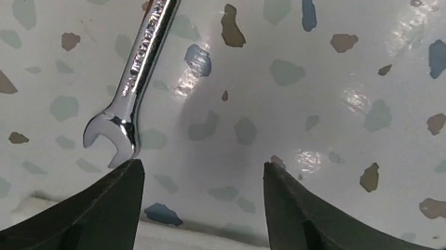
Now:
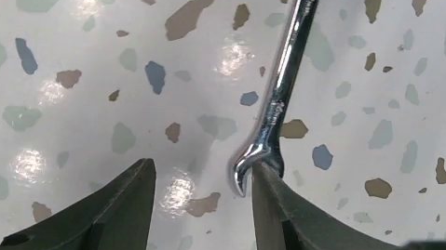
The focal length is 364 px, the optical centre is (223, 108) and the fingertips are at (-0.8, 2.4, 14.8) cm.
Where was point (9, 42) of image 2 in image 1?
out of view
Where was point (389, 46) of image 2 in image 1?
out of view
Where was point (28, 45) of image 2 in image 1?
[314, 0]
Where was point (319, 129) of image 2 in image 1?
out of view
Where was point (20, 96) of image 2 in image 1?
[291, 51]
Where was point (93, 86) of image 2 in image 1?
[366, 56]
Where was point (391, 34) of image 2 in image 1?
out of view
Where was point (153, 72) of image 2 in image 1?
[437, 53]
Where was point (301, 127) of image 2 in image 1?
out of view
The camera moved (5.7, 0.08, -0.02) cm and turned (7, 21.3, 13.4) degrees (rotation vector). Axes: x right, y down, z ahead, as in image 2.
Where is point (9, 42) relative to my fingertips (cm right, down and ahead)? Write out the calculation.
Same point in image 1: out of view, so can't triangulate
Depth by eye ~ 15.7 cm
Right of the camera = (x - centre x) * depth / focal length = (9 - 223) * 15.7 / 364 = -9.2 cm
Down from the camera = (y - centre y) * depth / focal length = (42 - 108) * 15.7 / 364 = -2.8 cm
Offset = (right, down, depth) - fingertips = (-9.2, -2.8, 15.7) - (-0.8, 2.4, 14.8) = (-8.4, -5.2, 0.9) cm
Between the fingers? no
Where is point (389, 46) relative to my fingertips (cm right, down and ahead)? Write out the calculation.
Same point in image 1: out of view, so can't triangulate
Depth by eye ~ 20.5 cm
Right of the camera ~ 9.5 cm
Down from the camera ~ -3.5 cm
Offset = (right, down, depth) - fingertips = (9.5, -3.5, 20.5) - (-0.8, 2.4, 14.8) = (10.3, -5.9, 5.7) cm
Between the fingers? no
